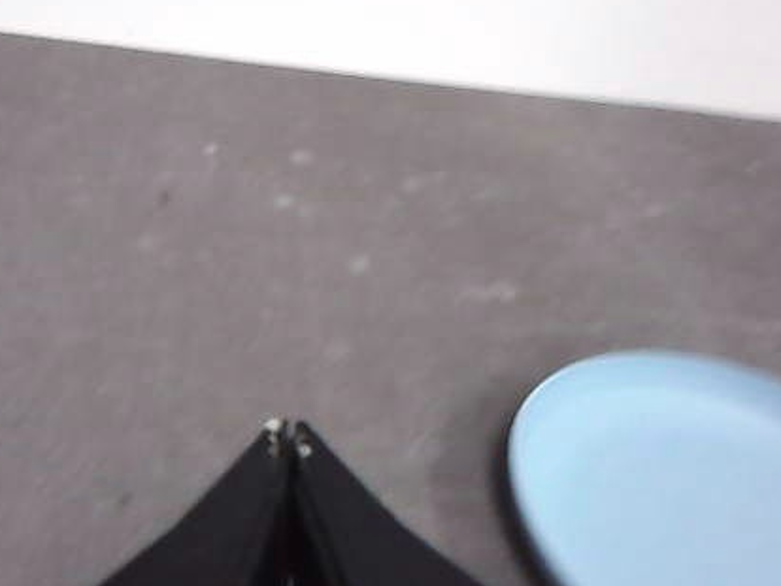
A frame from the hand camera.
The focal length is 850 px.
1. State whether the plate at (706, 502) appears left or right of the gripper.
right
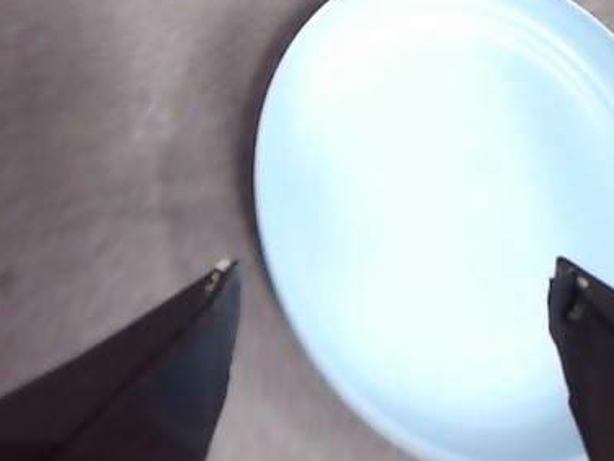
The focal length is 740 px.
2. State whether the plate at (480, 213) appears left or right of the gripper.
right
